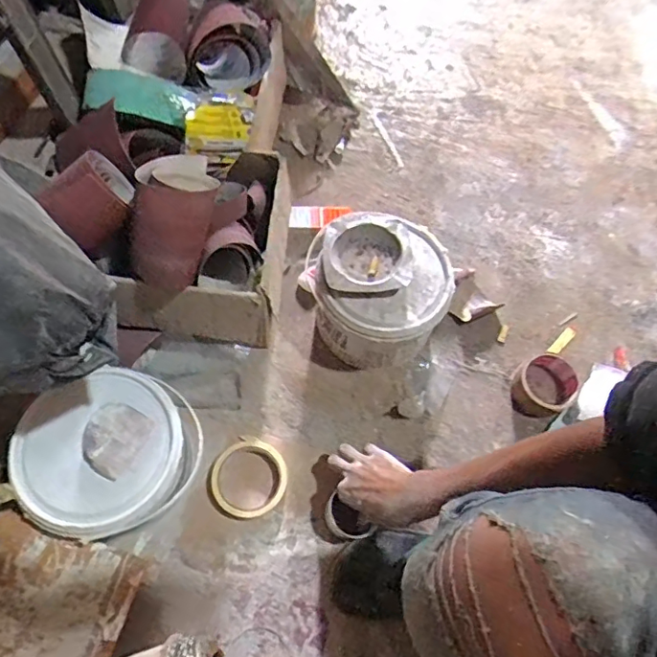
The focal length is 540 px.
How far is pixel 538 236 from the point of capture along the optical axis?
95.1cm

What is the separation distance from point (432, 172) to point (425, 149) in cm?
5.2

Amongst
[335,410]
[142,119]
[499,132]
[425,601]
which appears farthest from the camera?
[499,132]

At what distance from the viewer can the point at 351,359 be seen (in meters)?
0.780

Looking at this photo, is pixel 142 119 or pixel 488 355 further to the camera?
pixel 488 355

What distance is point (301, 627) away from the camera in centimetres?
65.7

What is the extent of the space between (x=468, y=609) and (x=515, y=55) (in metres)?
1.264

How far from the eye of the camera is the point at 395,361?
2.562 ft

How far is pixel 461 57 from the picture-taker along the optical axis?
1193 millimetres

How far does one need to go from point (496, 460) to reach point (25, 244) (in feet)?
1.489

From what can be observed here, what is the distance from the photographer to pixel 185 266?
2.048ft

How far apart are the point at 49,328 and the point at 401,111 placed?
850 millimetres

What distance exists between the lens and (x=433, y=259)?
2.419ft

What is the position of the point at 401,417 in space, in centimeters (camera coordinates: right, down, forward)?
(10.6, 12.8, 78.2)

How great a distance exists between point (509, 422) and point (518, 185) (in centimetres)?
46.5

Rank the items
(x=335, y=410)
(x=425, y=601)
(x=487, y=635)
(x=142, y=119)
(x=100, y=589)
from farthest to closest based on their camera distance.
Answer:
(x=335, y=410), (x=142, y=119), (x=100, y=589), (x=425, y=601), (x=487, y=635)

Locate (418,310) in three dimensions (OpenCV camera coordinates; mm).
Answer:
(116, -23, 697)

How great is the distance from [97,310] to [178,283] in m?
0.182

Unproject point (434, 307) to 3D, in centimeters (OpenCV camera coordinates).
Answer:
(13.7, -2.7, 69.9)

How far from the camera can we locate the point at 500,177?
1.014 m

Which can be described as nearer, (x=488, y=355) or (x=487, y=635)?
(x=487, y=635)

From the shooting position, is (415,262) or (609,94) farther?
(609,94)

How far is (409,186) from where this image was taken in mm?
980
